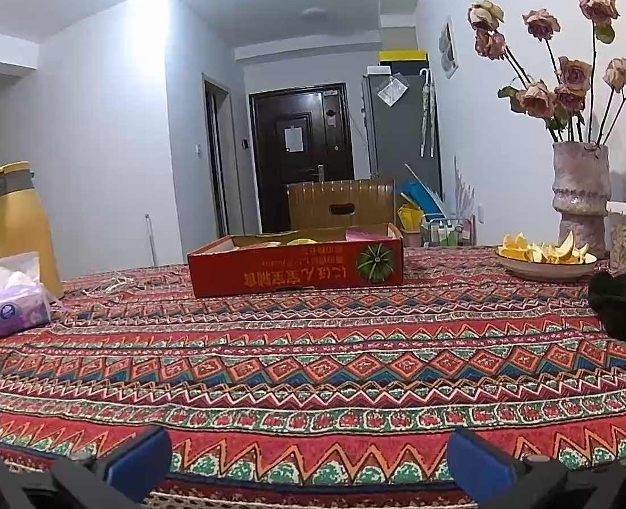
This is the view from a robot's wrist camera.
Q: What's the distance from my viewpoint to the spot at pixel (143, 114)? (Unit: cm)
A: 297.5
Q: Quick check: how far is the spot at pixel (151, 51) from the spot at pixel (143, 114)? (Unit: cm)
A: 52.5
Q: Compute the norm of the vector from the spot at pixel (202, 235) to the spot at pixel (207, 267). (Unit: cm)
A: 305.0
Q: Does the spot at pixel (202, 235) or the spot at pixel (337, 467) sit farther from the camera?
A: spot at pixel (202, 235)
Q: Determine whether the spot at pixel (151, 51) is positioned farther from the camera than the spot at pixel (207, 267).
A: yes
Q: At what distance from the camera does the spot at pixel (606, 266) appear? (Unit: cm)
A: 65.3
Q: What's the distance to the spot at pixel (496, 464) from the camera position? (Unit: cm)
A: 8.7
